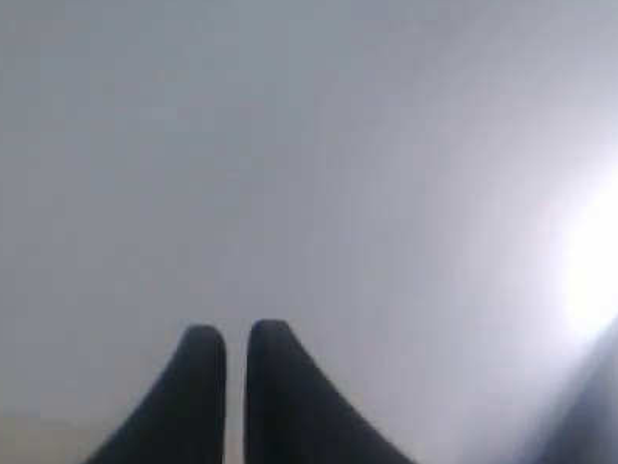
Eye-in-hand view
Input: What distance is the surface at (309,83) from the camera at in centimetres? Round it. Digits only.
Output: 77
Input: Is the surface at (154,152) at a shallower depth than the surface at (514,59)?
Output: Yes
Input: Along the viewing direction, how far away is the surface at (263,281) in centimetres? Round it. Digits only.
Output: 87
Input: Does the camera see the surface at (193,249) from a shorter distance than the surface at (187,399)?
Output: No
Input: dist the surface at (284,168) to the surface at (154,152) in centimetres? Round it. Digits only.
Output: 14
Input: Any idea how far the surface at (309,83) is from the surface at (187,399) in centimetres? Round it. Digits only.
Output: 70
Input: Has the surface at (284,168) got more than 190 cm of space between it and the camera?
Output: No
